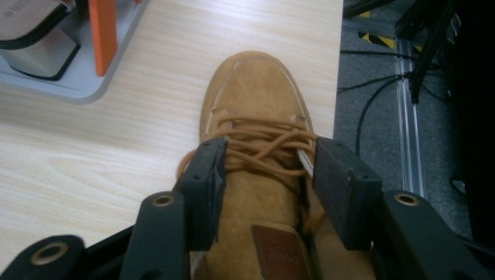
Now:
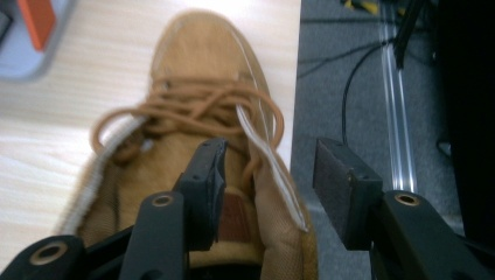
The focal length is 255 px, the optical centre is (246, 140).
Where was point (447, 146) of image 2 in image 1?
[461, 184]
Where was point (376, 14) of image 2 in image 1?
[393, 49]
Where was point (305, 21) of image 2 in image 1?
hidden
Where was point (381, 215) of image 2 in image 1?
on the gripper
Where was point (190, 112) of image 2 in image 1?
[252, 150]
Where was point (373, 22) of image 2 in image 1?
[389, 56]
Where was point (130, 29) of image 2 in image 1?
[181, 59]
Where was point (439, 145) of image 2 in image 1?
[453, 182]
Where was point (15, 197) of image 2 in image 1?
[67, 213]
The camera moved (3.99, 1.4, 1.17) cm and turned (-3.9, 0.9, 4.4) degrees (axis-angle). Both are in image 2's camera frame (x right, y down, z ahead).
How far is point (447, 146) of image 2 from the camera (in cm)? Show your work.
Same point in image 1: (461, 184)
Lens distortion: small
Without the rotation = (461, 184) rotated by (3.9, -0.9, -4.4) degrees = (455, 150)
Shift in x = 455 - 447 = 8 px, too small to triangulate
Depth by eye: about 102.8 cm
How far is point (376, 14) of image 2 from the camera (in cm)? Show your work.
Same point in image 1: (393, 49)
Lens distortion: small
Without the rotation = (393, 49) rotated by (3.9, -0.9, -4.4) degrees = (384, 19)
Shift in x = 384 - 376 = 8 px, too small to triangulate
Depth by eye: about 117.9 cm
